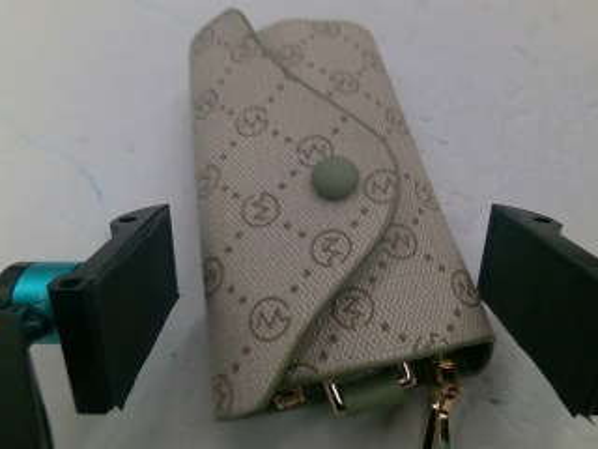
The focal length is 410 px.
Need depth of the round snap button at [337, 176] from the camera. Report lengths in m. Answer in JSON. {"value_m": 0.092}
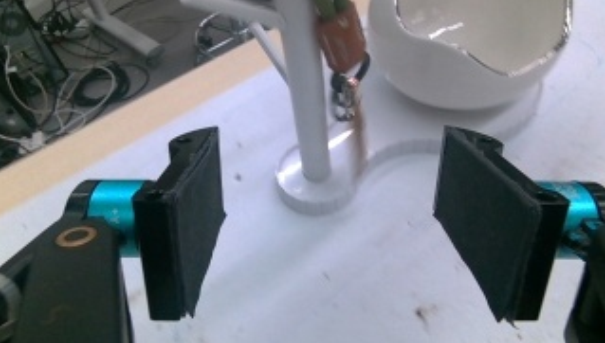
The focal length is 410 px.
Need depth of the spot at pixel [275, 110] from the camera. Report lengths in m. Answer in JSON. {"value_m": 0.348}
